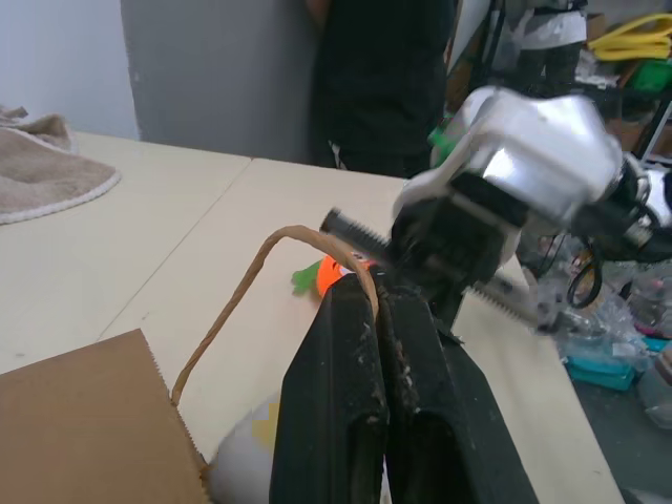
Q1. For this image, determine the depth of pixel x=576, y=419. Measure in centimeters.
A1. 30 centimeters

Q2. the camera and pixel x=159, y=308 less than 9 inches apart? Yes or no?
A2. no

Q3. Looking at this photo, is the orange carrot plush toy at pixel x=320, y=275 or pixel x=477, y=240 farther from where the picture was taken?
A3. the orange carrot plush toy at pixel x=320, y=275

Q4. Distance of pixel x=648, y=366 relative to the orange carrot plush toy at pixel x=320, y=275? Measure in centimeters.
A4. 117 centimeters

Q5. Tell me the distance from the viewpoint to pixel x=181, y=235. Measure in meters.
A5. 0.46 meters

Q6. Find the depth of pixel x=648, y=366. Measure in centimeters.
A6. 112 centimeters

